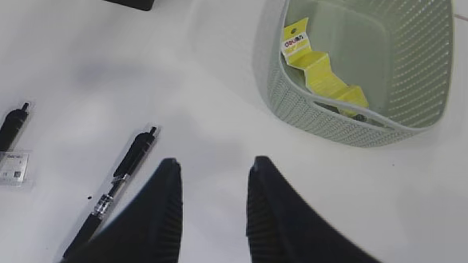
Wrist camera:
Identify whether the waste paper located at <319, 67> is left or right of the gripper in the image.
Right, I think.
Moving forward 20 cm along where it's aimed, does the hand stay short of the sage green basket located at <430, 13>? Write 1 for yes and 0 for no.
1
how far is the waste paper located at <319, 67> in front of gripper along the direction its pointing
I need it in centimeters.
29.1 cm in the pointing direction.
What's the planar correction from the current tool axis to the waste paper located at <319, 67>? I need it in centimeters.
The sideways and vertical offset from the gripper's axis to the waste paper located at <319, 67> is 12.0 cm right and 8.3 cm down.
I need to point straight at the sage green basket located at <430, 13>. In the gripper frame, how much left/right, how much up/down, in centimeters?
In the tool frame, pointing the fingers straight at the sage green basket located at <430, 13> calls for a shift of 23.4 cm right and 2.8 cm down.
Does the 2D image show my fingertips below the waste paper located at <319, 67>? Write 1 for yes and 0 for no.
1.
